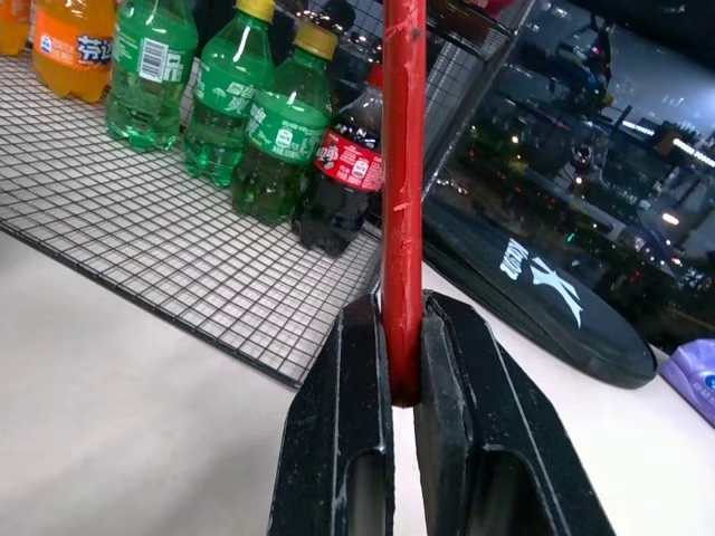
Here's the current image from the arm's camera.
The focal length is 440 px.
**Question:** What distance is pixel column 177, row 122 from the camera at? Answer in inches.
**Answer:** That's 15.2 in.

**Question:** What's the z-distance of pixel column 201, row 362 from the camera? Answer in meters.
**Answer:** Somewhere near 0.219 m.

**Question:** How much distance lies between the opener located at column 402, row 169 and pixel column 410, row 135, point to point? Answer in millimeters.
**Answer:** My estimate is 6 mm.

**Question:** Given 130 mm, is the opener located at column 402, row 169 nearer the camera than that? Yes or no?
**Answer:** Yes

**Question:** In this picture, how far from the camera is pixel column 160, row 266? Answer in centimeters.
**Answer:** Looks like 27.0 cm.

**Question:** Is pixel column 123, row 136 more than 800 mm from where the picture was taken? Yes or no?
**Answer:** No

